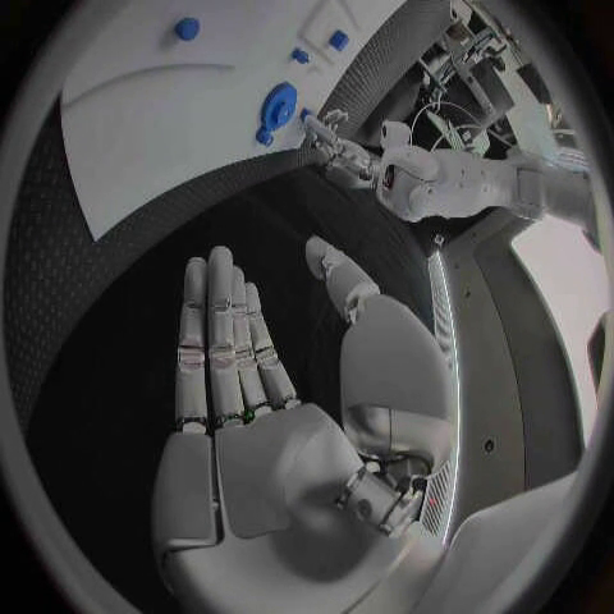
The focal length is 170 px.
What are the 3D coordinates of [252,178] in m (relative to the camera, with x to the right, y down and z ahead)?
(-0.095, -0.200, 0.294)

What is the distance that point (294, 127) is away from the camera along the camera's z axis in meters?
0.25

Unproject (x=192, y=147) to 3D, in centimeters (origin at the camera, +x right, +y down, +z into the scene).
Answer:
(-11.3, -13.2, 12.9)

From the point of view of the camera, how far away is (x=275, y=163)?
0.32 metres

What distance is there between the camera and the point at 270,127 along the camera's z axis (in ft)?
0.61

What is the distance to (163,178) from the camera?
123 mm

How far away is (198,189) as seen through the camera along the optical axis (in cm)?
19.3

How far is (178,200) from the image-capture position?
17.1cm

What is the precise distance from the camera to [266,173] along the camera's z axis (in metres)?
0.32

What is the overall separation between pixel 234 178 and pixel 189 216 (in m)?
0.09

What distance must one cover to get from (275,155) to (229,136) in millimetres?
156

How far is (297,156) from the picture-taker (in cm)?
37.6

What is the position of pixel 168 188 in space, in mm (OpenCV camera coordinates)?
(-145, -103, 138)

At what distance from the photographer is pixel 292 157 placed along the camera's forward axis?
36.1 centimetres

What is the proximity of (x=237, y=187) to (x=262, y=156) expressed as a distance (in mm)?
64
